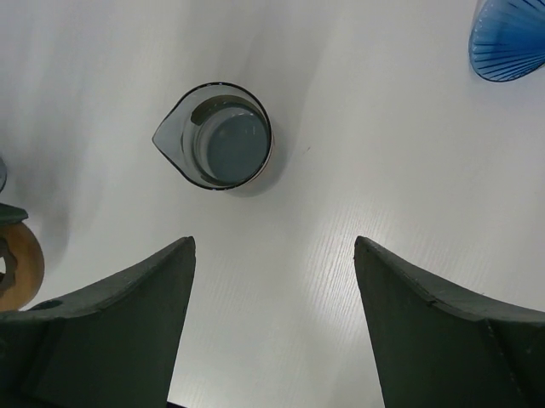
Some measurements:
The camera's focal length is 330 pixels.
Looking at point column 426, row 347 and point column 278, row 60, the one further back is point column 278, row 60.
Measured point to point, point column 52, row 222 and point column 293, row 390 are 12.8 in apart.
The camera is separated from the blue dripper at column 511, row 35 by 12.5 in.
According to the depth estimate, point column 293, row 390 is 14.3 in from the camera.
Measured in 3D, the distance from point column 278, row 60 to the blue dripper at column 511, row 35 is 8.9 in.
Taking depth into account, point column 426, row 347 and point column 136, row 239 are 13.4 in apart.
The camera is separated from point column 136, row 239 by 14.2 in.
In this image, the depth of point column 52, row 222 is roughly 14.4 in.
